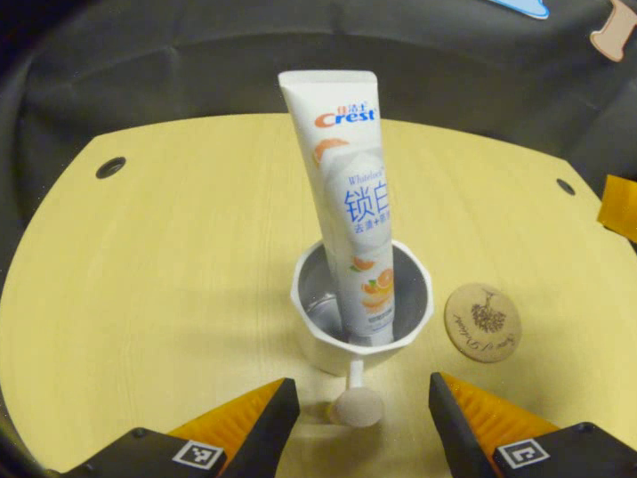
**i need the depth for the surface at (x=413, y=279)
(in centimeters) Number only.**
17.2

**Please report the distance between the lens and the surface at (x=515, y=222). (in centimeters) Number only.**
35.4

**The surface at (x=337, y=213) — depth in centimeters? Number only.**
11.0

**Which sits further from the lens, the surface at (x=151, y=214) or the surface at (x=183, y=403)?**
surface at (x=151, y=214)

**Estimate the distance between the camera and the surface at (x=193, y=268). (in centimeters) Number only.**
28.1

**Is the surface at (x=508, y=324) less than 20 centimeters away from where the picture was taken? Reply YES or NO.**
NO

